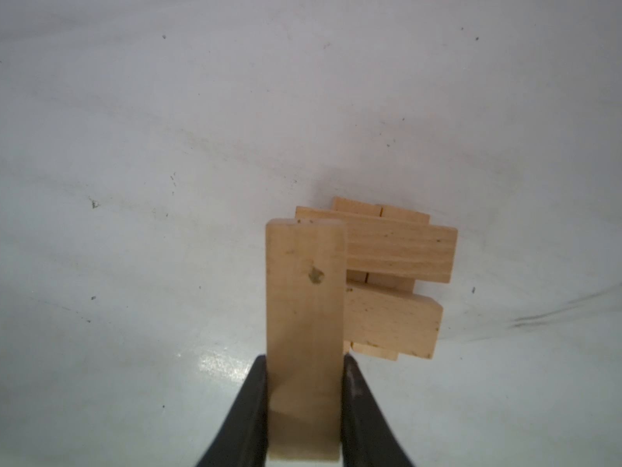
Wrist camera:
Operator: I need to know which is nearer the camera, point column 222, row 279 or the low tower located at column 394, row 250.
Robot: The low tower located at column 394, row 250, I think.
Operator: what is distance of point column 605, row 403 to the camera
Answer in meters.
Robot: Somewhere near 0.162 meters.
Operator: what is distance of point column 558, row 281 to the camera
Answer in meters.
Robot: Maybe 0.154 meters.
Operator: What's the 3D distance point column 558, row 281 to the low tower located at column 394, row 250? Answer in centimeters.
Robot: It's about 10.7 centimeters.
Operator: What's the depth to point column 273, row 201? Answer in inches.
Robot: I'd say 5.8 inches.
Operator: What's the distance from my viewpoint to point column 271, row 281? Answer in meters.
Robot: Depth: 0.081 meters.
